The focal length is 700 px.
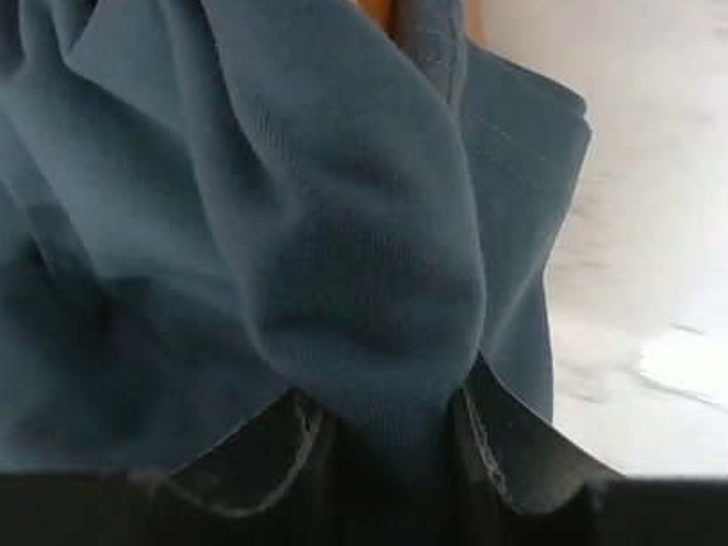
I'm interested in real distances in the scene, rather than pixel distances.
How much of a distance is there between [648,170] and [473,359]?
15.7 centimetres

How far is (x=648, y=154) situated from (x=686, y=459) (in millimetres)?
120

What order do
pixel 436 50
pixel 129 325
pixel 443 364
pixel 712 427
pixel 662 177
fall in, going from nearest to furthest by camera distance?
pixel 443 364
pixel 436 50
pixel 129 325
pixel 662 177
pixel 712 427

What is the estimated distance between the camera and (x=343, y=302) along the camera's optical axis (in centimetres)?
10.6

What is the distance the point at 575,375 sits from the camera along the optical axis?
0.274m

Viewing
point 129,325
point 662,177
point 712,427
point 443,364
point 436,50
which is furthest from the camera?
point 712,427

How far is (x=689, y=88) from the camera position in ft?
0.729

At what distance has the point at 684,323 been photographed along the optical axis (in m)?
0.248

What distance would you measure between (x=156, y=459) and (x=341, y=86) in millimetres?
90

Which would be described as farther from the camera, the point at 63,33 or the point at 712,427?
the point at 712,427

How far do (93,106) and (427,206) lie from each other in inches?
3.36

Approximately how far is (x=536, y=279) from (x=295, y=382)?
0.256 ft

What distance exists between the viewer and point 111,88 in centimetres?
15.0

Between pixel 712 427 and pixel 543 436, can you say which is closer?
pixel 543 436

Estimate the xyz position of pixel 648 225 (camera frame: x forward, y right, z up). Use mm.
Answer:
(243, 102, 17)

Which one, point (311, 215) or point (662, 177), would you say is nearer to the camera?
point (311, 215)

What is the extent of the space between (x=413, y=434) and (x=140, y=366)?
86 mm

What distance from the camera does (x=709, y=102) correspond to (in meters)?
0.221

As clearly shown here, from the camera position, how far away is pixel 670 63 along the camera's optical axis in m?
0.223

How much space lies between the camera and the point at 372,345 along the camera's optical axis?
10.5 centimetres

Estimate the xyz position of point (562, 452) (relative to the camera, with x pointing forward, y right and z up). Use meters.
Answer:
(0.083, 0.024, -0.021)

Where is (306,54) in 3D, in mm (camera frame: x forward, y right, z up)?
(113, -9, 35)

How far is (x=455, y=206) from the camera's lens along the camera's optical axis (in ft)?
0.372
